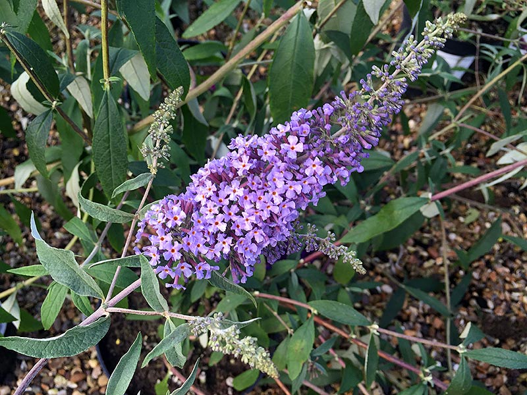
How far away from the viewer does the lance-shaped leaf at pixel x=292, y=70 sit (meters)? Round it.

~0.48m

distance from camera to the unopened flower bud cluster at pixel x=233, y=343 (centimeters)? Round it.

~34cm

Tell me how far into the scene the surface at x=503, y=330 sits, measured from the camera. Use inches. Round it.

~26in

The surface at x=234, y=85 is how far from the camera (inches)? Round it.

~25in

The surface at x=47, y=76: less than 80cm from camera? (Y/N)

Y

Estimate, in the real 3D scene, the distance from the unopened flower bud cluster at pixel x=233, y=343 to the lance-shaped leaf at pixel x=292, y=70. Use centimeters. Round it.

~20cm

